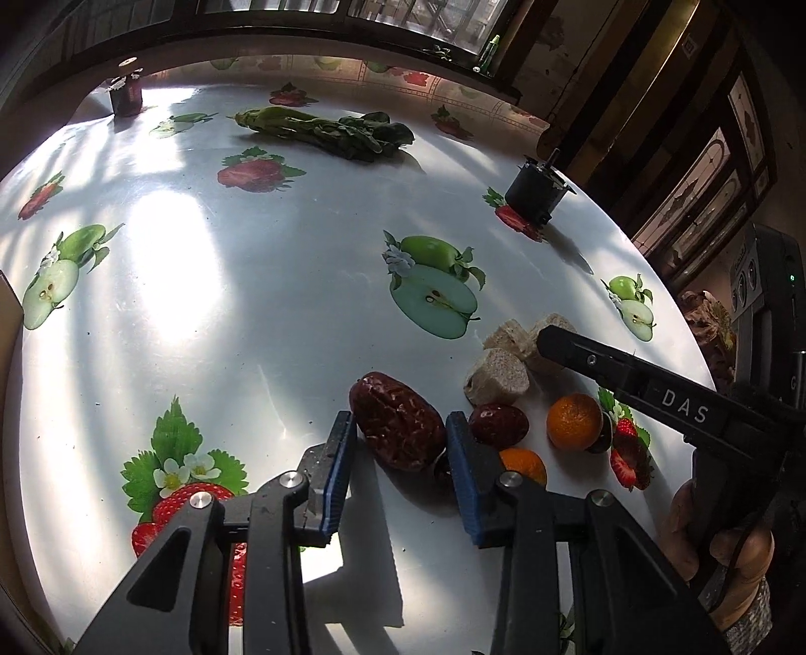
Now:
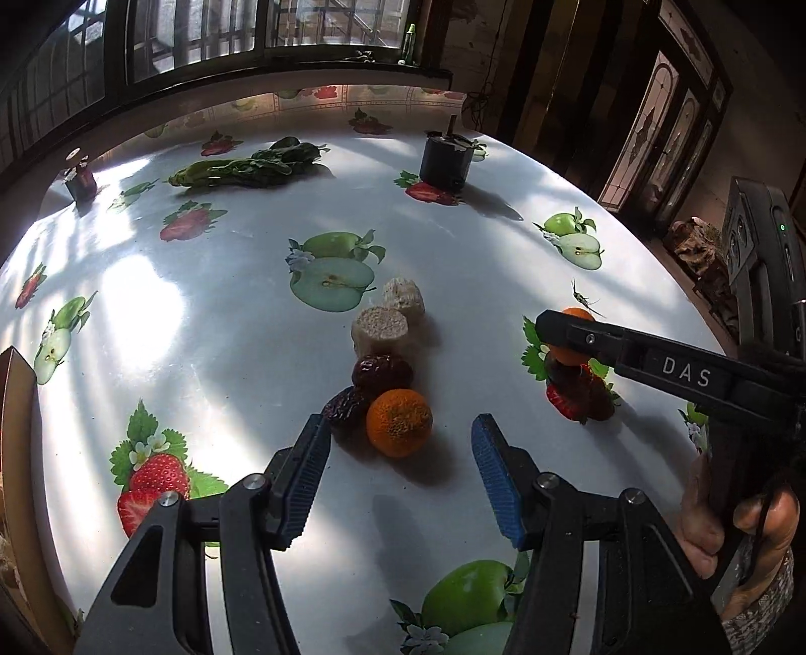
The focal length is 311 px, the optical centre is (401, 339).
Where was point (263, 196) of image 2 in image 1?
[347, 169]
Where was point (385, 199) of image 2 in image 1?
[476, 215]
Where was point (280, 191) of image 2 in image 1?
[367, 169]
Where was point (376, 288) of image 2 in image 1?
[480, 319]
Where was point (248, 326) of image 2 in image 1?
[338, 330]
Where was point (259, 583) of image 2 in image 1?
on the gripper
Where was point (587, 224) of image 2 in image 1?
[645, 295]
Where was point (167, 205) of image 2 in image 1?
[227, 145]
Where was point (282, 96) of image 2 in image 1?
[371, 67]
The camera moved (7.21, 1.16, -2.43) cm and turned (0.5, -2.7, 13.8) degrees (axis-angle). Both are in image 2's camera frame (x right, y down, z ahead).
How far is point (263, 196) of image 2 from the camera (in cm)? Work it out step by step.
Match in image 1: (347, 169)
Lens distortion: too large to triangulate
Estimated depth ≈ 27.6 cm
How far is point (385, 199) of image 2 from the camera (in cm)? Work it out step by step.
Match in image 1: (476, 215)
Lens distortion: too large to triangulate
Estimated depth ≈ 29.5 cm
